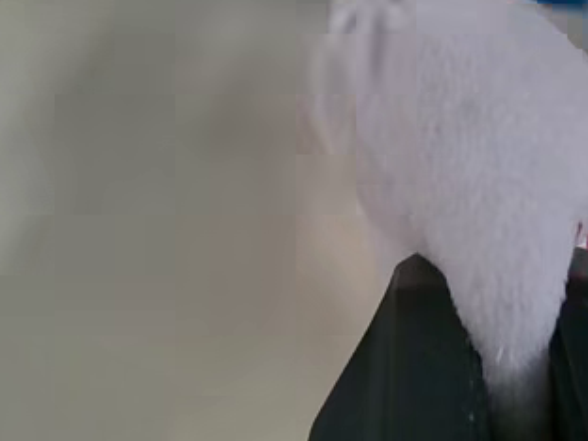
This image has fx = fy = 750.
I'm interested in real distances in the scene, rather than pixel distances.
Distance of the spot at pixel (234, 31) relative to the spot at pixel (575, 147)?
=> Approx. 11.8 centimetres.
Work out how far the spot at pixel (575, 147) is from the camera's viewpoint.
=> Approx. 7.5 centimetres.
What's the camera's distance to the spot at pixel (168, 140)?
=> Approx. 16.3 centimetres.
I want to know how far the spot at pixel (259, 321) is from the camera.
=> Approx. 14.8 centimetres.
Checking: how far is the spot at pixel (400, 163) from my camera right now?
=> Approx. 7.8 centimetres.
Tell me the distance between the camera and the spot at pixel (234, 31).
=> Approx. 17.8 centimetres.
Is the spot at pixel (236, 4) located more distant from the camera compared to the spot at pixel (326, 272)? Write 1 for yes and 0 for no.
=> 1
